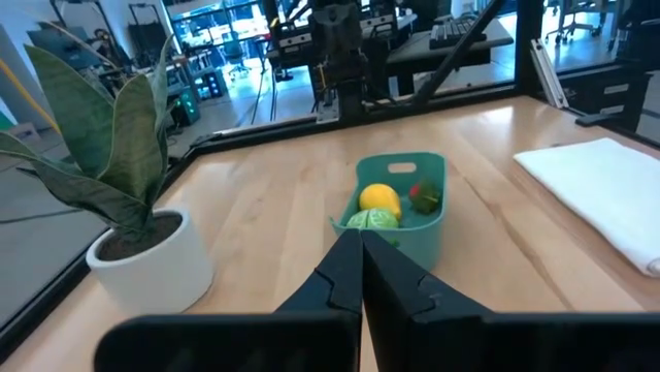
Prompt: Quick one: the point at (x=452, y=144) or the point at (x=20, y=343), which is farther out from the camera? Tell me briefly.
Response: That's the point at (x=452, y=144).

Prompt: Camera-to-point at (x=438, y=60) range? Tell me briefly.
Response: Close to 100 cm.

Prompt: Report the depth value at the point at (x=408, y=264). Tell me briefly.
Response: It's roughly 8 cm from the lens.

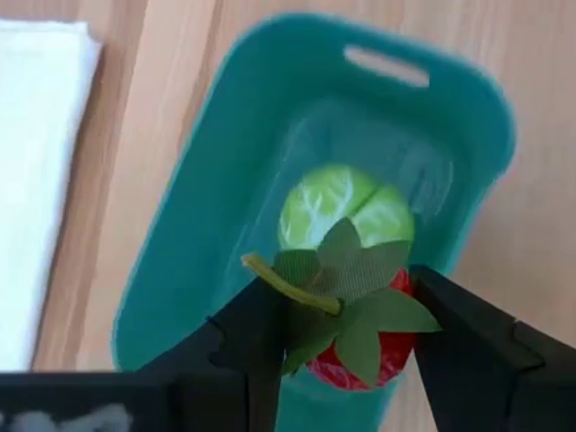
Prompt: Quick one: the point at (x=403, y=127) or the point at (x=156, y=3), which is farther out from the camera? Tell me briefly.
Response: That's the point at (x=156, y=3).

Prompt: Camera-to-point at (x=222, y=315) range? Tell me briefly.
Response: Close to 8 cm.

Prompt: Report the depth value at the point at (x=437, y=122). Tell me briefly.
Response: It's roughly 17 cm from the lens.

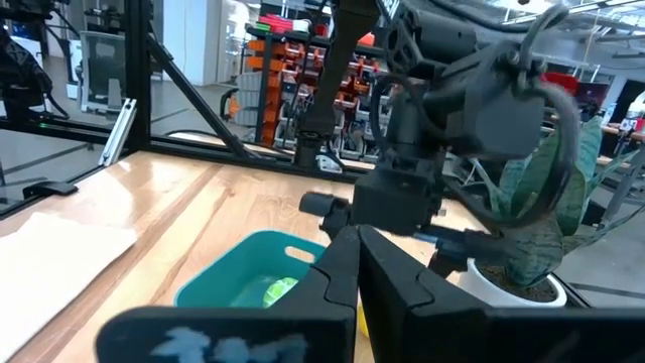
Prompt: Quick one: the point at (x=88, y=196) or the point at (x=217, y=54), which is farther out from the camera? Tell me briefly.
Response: That's the point at (x=217, y=54).

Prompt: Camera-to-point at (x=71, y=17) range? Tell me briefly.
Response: Close to 314 cm.

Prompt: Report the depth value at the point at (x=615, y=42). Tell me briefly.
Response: It's roughly 362 cm from the lens.

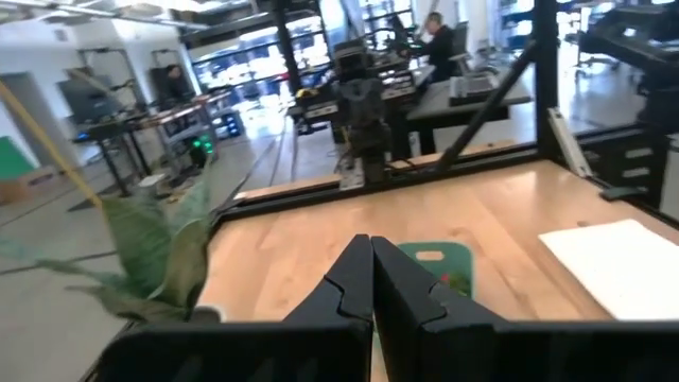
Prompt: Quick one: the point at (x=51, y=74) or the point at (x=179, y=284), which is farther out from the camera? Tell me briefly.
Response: That's the point at (x=51, y=74).

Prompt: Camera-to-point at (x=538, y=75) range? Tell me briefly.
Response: Close to 66 cm.

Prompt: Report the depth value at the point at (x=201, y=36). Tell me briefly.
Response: It's roughly 502 cm from the lens.

